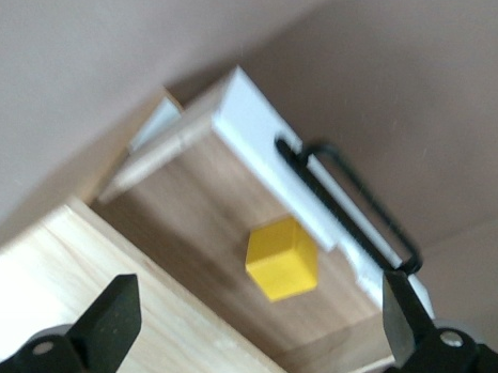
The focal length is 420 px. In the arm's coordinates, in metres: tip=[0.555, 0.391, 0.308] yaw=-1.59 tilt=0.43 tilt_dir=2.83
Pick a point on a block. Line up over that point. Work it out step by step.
Block: pixel (282, 252)
Going straight down, the gripper lands at: (314, 32)
Offset right in the image ≈ -0.015 m
Offset up in the image ≈ -0.158 m
Image right, in the arm's axes = (cos(yaw), sin(yaw)) = (cos(-1.59), sin(-1.59)) = (-0.019, -1.000)
Image up, in the arm's axes = (-sin(yaw), cos(yaw)) = (1.000, -0.019)
Move = offset right × image right + offset up × image up = -0.015 × (-0.019, -1.000) + (-0.158) × (1.000, -0.019) = (-0.158, 0.018) m
New position = tip + move = (0.555, 0.391) + (-0.158, 0.018) = (0.397, 0.409) m
Distance to move = √((-0.158)² + 0.018²) = 0.159 m
Lined up before the move (within 0.02 m)? 0.159 ≥ 0.02, so no
